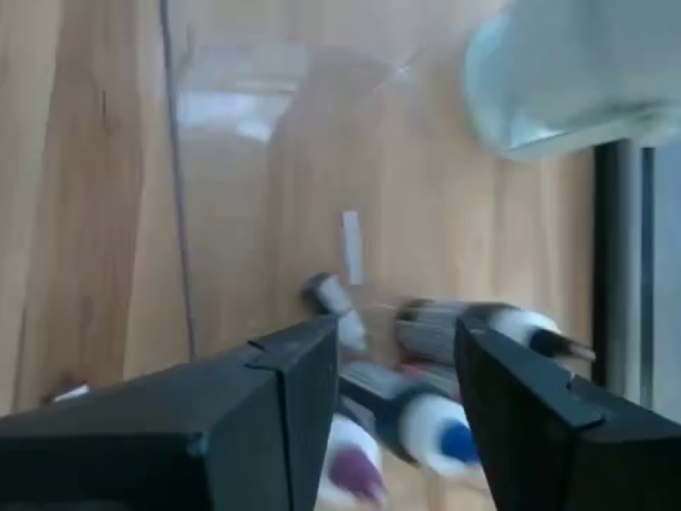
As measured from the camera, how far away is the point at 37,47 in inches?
8.63

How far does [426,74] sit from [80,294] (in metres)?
0.241

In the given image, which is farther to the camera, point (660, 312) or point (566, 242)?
point (660, 312)

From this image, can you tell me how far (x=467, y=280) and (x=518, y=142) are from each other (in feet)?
0.332

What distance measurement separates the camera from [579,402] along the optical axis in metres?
0.064

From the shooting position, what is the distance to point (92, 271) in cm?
22.3

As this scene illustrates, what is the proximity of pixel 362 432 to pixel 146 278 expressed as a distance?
0.135m

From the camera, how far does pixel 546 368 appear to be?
7.6cm

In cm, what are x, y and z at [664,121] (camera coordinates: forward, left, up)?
(21.8, -16.0, 6.6)

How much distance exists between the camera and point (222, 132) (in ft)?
0.819

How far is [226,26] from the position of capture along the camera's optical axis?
254mm

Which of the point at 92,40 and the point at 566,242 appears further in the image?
the point at 566,242

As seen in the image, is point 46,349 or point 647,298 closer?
point 46,349

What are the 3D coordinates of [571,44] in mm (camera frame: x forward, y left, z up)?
(233, -120, 110)

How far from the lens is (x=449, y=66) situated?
0.310m

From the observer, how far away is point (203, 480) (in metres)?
0.037

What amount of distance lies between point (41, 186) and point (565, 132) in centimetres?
28.1

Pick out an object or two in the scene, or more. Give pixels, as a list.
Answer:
- clear tray [267,171]
